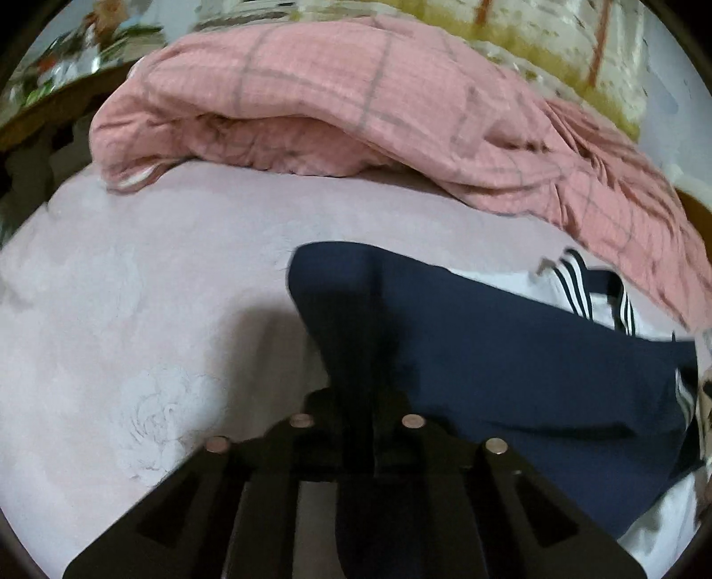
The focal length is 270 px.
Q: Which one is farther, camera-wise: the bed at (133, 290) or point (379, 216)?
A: Point (379, 216), it's more distant.
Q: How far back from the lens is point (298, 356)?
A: It's 14 cm away.
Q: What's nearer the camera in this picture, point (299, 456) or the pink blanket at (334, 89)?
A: point (299, 456)
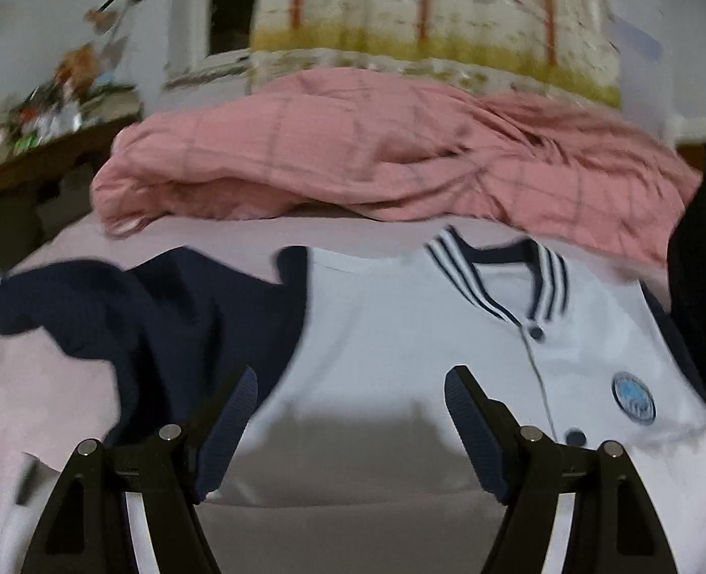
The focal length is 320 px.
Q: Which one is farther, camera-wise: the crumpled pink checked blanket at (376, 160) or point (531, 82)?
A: Point (531, 82), it's more distant.
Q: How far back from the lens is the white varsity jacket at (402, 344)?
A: It's 23 cm away.
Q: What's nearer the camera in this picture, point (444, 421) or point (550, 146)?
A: point (444, 421)
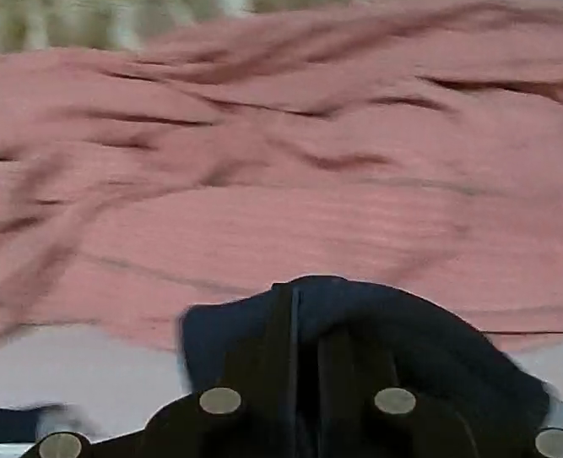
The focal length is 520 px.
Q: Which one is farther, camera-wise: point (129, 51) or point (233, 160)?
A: Point (129, 51), it's more distant.
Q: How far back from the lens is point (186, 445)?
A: It's 8 cm away.
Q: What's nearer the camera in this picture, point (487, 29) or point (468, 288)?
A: point (468, 288)
